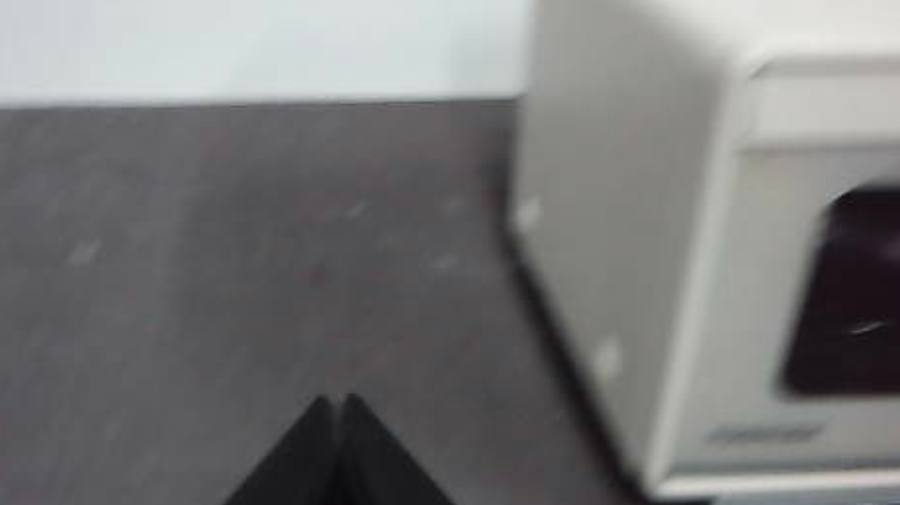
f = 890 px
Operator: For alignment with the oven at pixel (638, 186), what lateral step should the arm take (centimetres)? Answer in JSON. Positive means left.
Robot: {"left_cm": -10.6}
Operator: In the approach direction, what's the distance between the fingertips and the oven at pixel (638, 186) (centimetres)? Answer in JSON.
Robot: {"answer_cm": 19.7}
